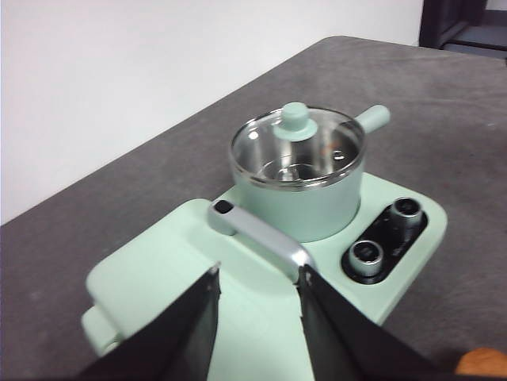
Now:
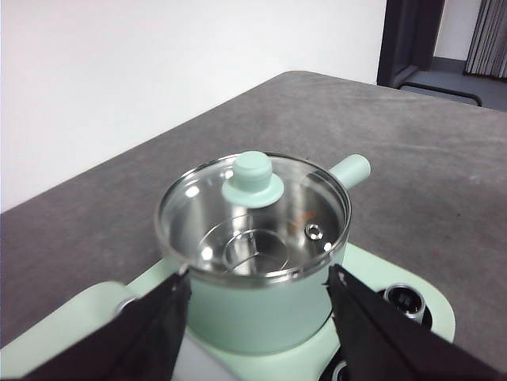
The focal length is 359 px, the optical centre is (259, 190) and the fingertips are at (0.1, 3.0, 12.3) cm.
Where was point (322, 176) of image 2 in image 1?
[345, 120]
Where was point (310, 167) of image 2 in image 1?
[337, 114]
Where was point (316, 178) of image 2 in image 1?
[341, 122]
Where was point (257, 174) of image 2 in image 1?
[298, 117]
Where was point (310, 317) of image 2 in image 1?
[336, 216]
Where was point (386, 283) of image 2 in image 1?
[396, 199]
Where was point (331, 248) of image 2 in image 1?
[349, 165]
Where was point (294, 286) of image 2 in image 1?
[323, 190]
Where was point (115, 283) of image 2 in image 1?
[203, 199]
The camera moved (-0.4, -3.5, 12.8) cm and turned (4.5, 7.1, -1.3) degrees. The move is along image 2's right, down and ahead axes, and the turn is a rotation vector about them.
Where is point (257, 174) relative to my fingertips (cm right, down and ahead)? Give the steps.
Match in image 1: (298, 117)
Lens distortion: small
With the camera's turn undone = (298, 117) rotated by (-4.5, -7.1, 1.3) degrees = (254, 147)
Parallax in y = 147 - 174 = -27 px
Pixels from centre = 147 - 190 = -43 px
Depth = (focal length * move down - pixels from centre * move ahead) / parallax = (359 * (-3.5) - (-43) * 12.8) / (-27) = (-1256.5 - (-550.4)) / (-27) = -706.1 / (-27) = 26.2 cm
Right of the camera = (x - centre x) * depth / focal length = (257 - 259) * 26.2 / 359 = -0.1 cm
Down from the camera = (y - centre y) * depth / focal length = (174 - 190) * 26.2 / 359 = -1.2 cm
From the fingertips = (right, down, depth) - fingertips = (-0.1, -1.2, 26.2) - (0.1, 3.0, 12.3) = (-0.2, -4.2, 13.9) cm
Between the fingers? no
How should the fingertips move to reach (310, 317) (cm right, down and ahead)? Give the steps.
Match in image 1: (336, 216)
Lens distortion: small
With the camera's turn undone = (336, 216) rotated by (-4.5, -7.1, 1.3) degrees = (290, 245)
Parallax in y = 245 - 317 = -72 px
Pixels from centre = 245 - 190 = 55 px
Depth = (focal length * move down - pixels from centre * move ahead) / parallax = (359 * (-3.5) - 55 * 12.8) / (-72) = (-1256.5 - 704) / (-72) = -1960.5 / (-72) = 27.2 cm
Right of the camera = (x - centre x) * depth / focal length = (310 - 259) * 27.2 / 359 = 3.9 cm
Down from the camera = (y - centre y) * depth / focal length = (317 - 190) * 27.2 / 359 = 9.6 cm
From the fingertips = (right, down, depth) - fingertips = (3.9, 9.6, 27.2) - (0.1, 3.0, 12.3) = (3.8, 6.6, 14.9) cm
Between the fingers? no
